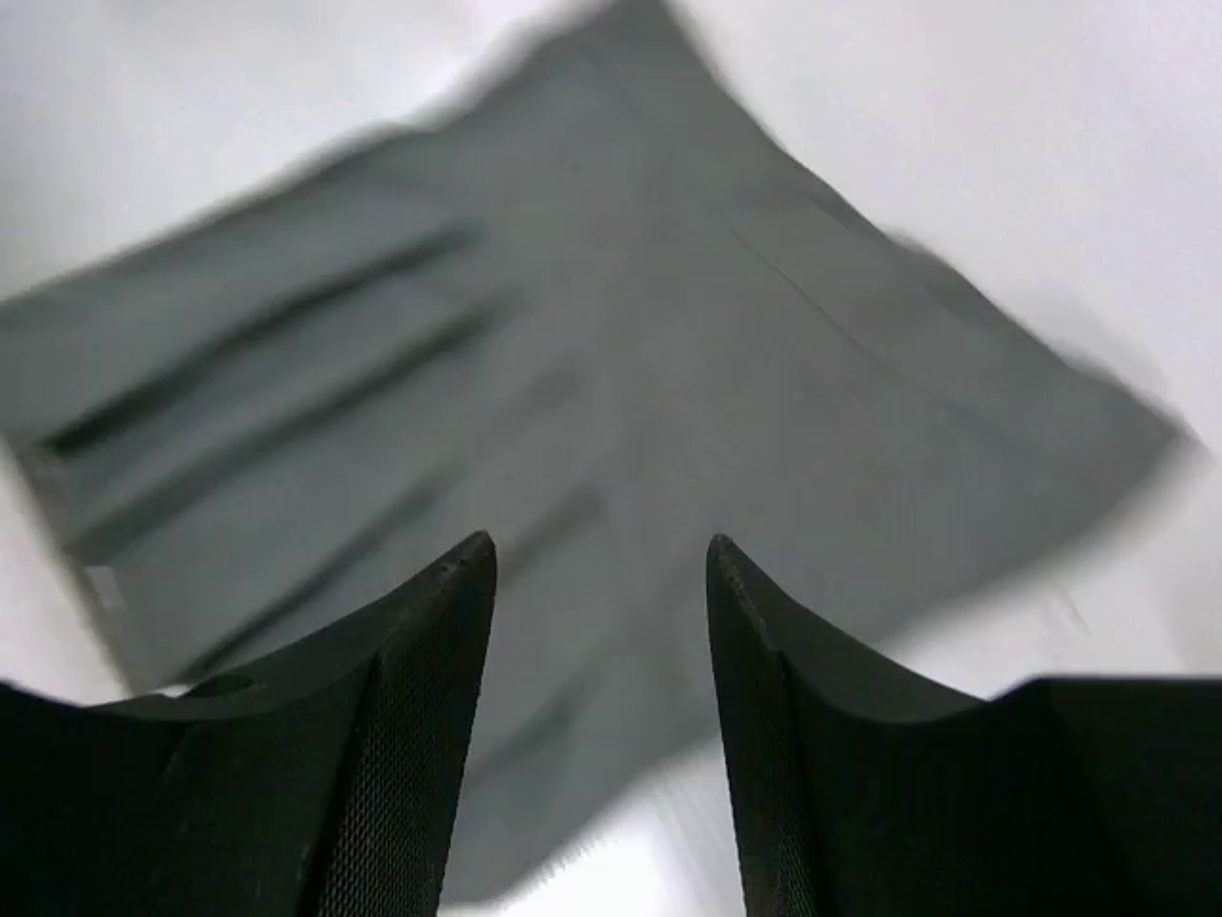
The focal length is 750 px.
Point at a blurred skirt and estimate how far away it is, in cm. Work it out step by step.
Pixel: (573, 323)
Opposite edges: (126, 674), (874, 227)
Size in pixels = √((874 − 126)² + (674 − 227)²) = 871 px
Actual size ≈ 42.8 cm
Distance from the camera = focal length × actual size ÷ size in pixels = 750 × 42.8 ÷ 871 = 36.9 cm
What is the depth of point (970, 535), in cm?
34.1
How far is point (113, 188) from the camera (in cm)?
38.1
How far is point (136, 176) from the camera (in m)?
0.380
